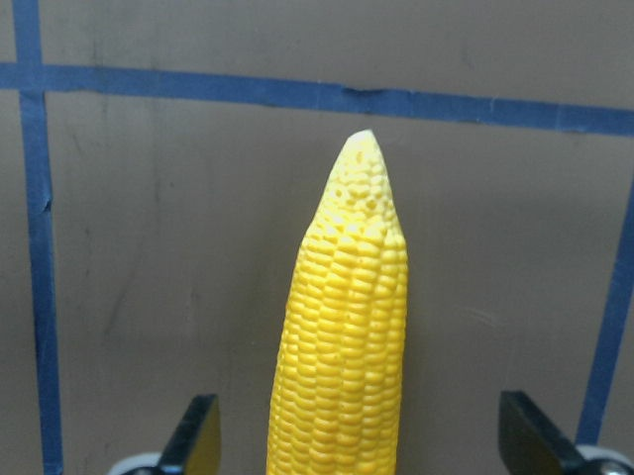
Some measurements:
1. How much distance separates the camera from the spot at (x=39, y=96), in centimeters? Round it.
It's about 18 centimeters away.
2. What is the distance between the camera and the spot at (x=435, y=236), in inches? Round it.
Maybe 7 inches.
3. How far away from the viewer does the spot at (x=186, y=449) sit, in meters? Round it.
About 0.11 meters from the camera.
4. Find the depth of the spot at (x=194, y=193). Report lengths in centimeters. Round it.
18 centimeters from the camera.
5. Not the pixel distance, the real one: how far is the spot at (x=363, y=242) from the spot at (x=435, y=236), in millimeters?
Around 47 millimeters, point to point.
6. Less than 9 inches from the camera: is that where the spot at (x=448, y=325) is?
yes
